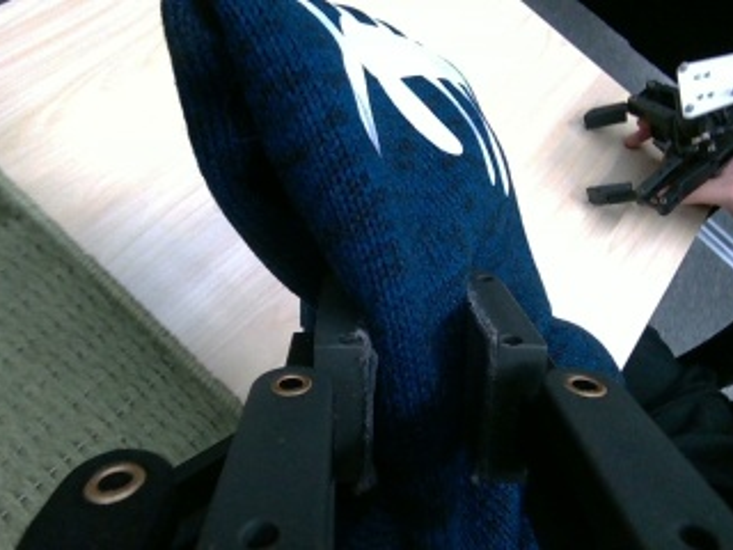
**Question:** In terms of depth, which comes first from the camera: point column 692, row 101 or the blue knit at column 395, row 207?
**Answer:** the blue knit at column 395, row 207

